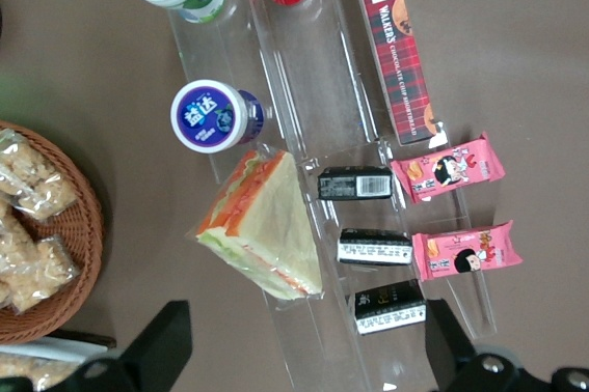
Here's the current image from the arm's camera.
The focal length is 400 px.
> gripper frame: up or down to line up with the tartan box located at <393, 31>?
up
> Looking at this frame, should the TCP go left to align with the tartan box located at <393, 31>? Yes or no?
No
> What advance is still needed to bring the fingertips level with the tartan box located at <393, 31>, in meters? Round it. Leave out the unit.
0.27
